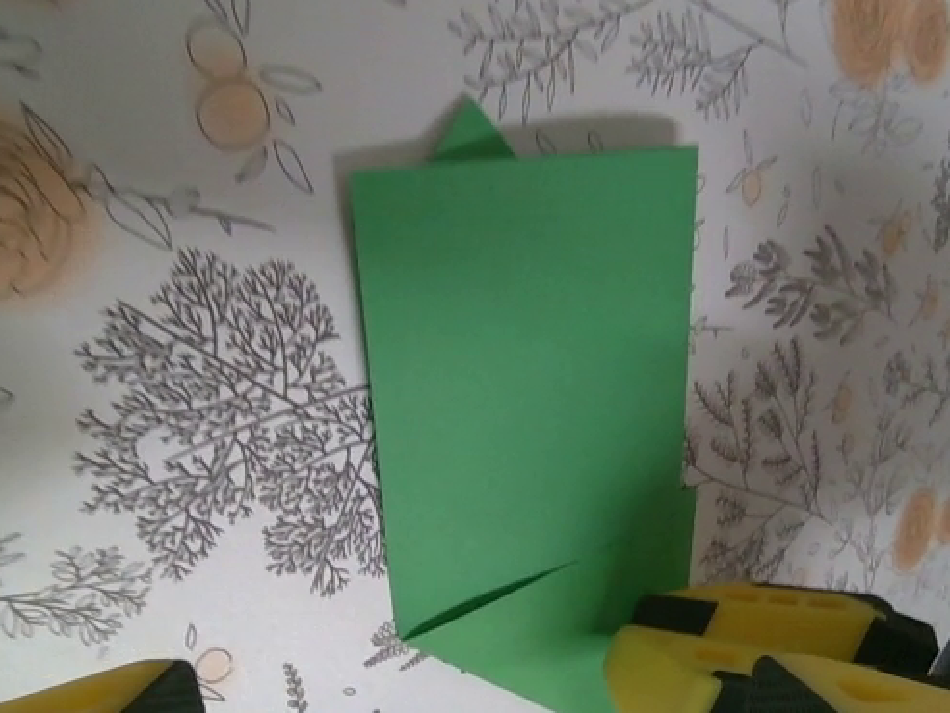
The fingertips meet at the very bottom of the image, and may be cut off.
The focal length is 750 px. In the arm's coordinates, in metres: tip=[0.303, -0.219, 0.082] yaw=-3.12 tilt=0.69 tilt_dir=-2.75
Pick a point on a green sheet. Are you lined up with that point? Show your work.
Green sheet: at (527, 282)
Where the gripper would land, going straight down: (259, 537)
Offset right in the picture ≈ 0.064 m
Offset up in the picture ≈ 0.047 m
Picture right, in the arm's axes = (cos(yaw), sin(yaw)) = (cos(-3.12), sin(-3.12)) = (-1.000, -0.022)
Picture up, in the arm's axes = (-sin(yaw), cos(yaw)) = (0.022, -1.000)
Move = offset right × picture right + offset up × picture up = 0.064 × (-1.000, -0.022) + 0.047 × (0.022, -1.000) = (-0.063, -0.048) m
Target = tip + move = (0.303, -0.219) + (-0.063, -0.048) = (0.240, -0.267) m
Distance to move = √((-0.063)² + (-0.048)²) = 0.079 m
Lined up (within 0.02 m)? 0.079 ≥ 0.02, so no
